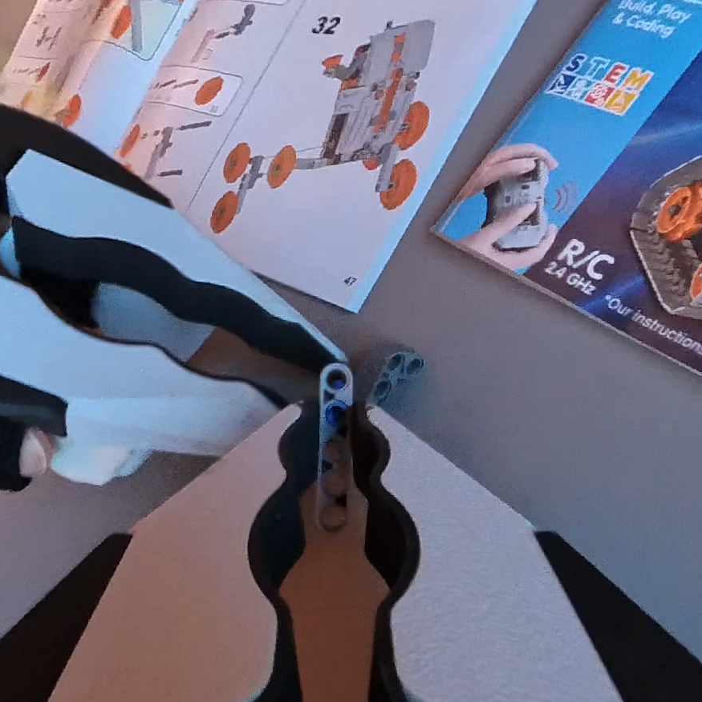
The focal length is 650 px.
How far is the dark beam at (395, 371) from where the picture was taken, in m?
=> The depth is 0.176 meters.
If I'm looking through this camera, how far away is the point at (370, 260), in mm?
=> Somewhere near 207 millimeters.
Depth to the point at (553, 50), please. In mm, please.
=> Roughly 205 millimeters from the viewpoint.
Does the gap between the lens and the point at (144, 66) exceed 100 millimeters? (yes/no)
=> yes
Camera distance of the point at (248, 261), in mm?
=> I'd estimate 239 millimeters.
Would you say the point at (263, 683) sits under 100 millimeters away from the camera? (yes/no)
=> yes
